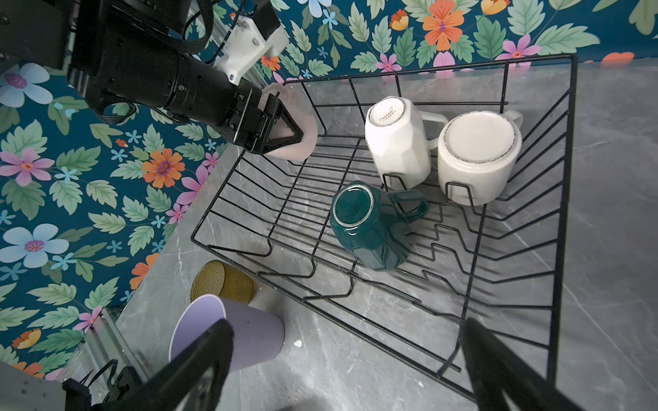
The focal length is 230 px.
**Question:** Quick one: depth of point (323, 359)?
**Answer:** roughly 32.5 centimetres

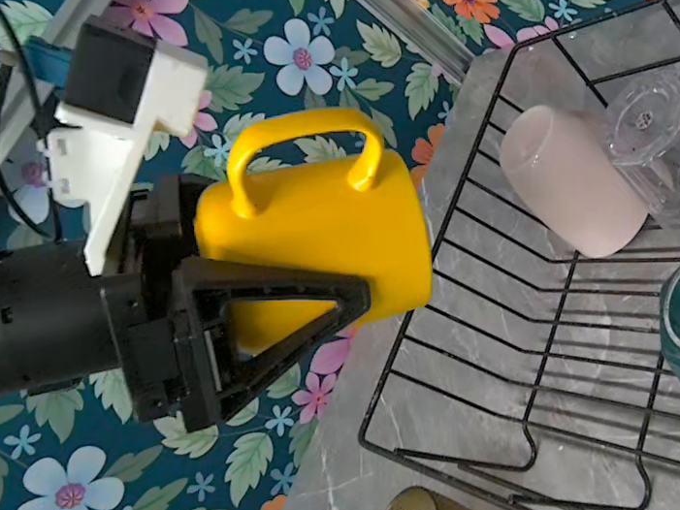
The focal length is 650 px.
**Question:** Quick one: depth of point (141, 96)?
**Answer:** roughly 28.2 centimetres

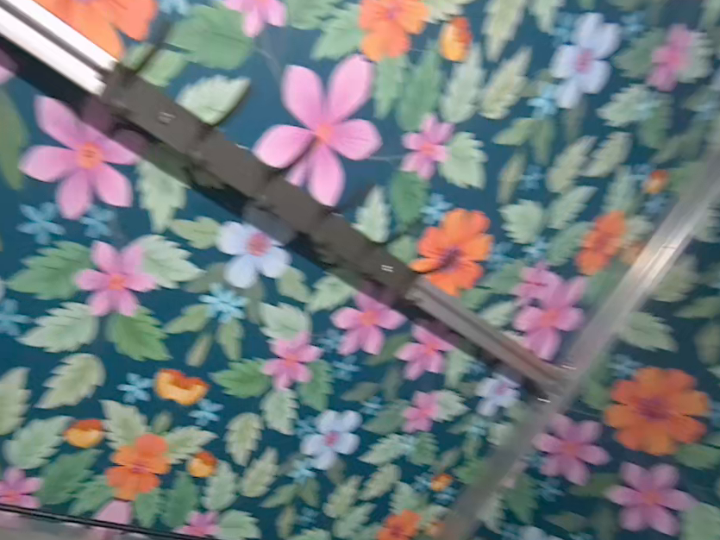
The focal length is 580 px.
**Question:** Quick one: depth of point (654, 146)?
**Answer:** roughly 92.0 centimetres

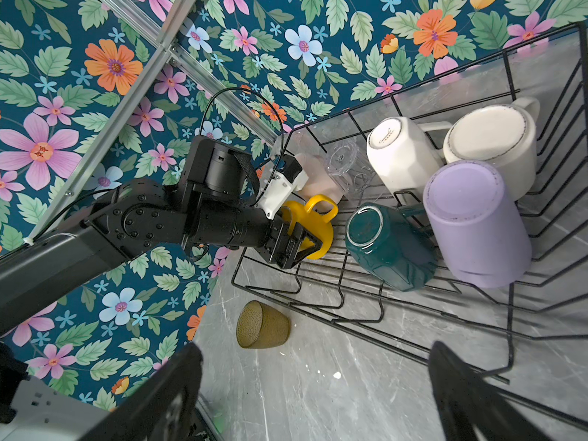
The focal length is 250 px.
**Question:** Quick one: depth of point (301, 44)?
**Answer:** roughly 52.9 centimetres

